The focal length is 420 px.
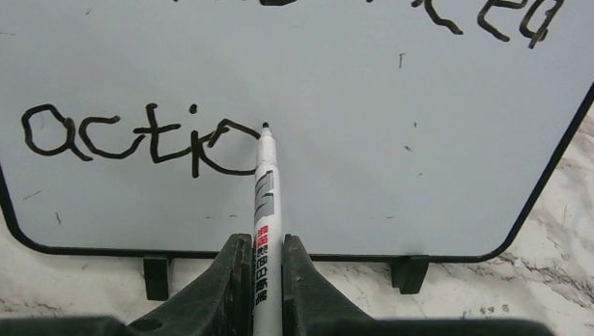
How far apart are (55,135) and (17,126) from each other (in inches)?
0.65

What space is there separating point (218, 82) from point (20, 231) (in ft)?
0.456

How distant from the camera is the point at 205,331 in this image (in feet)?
0.213

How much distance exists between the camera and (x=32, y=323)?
0.032m

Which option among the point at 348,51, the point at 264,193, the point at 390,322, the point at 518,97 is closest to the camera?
the point at 390,322

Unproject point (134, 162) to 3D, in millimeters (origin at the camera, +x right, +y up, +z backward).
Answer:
(-82, 3, -209)

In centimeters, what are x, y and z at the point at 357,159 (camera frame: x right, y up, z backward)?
(3.2, 0.4, -22.4)

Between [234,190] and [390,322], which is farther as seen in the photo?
[234,190]

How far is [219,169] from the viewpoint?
0.713 feet

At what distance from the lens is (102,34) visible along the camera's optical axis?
0.573ft

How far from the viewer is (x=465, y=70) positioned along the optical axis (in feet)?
0.665

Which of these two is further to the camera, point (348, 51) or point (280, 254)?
point (348, 51)

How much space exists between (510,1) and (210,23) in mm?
131

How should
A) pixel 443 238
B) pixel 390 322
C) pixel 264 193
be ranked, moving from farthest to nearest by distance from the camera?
pixel 443 238
pixel 264 193
pixel 390 322

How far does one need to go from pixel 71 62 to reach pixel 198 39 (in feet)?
0.183

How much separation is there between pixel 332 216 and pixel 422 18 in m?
0.114

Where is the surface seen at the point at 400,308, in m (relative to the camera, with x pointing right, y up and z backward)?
(0.070, -0.096, -0.282)

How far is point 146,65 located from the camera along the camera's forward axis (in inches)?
7.24

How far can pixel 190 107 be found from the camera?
0.647ft

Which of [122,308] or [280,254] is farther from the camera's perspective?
[122,308]

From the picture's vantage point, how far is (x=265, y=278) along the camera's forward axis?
0.123 m

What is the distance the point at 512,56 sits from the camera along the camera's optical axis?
202 mm

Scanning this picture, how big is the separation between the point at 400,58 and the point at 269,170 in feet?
0.270
